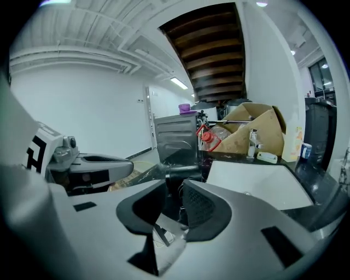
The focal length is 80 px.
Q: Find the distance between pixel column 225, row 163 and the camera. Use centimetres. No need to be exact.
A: 40cm
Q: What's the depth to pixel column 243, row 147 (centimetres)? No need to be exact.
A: 44cm
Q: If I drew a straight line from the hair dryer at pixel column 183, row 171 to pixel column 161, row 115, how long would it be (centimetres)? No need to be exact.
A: 282cm
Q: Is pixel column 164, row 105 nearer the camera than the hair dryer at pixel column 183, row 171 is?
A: no
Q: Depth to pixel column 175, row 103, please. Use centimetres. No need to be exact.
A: 353cm
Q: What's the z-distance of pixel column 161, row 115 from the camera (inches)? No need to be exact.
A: 112in
